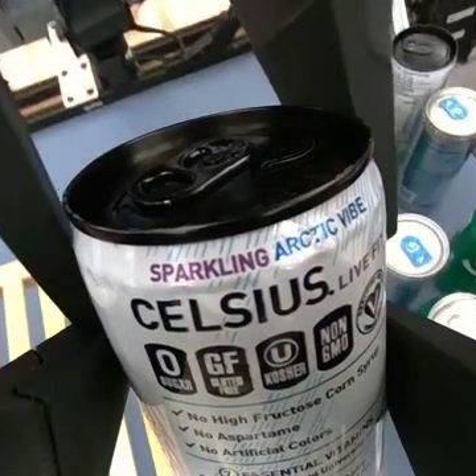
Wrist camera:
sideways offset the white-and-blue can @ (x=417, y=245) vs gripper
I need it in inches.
5.8 in right, approximately.
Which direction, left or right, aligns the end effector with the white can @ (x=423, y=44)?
Confirmed: right.
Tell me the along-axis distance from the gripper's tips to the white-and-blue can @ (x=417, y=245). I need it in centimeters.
21.2 cm ahead.
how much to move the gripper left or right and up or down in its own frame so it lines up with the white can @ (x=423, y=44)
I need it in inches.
You'd move 7.2 in right and 3.7 in up.
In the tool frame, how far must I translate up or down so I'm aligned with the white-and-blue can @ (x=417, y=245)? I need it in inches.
You'd move 2.3 in down.
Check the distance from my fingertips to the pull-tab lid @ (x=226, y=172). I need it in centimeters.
Around 4.4 cm, I'd say.
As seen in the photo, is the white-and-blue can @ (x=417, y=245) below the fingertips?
No.
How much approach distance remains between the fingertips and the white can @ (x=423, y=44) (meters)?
0.331 m forward.
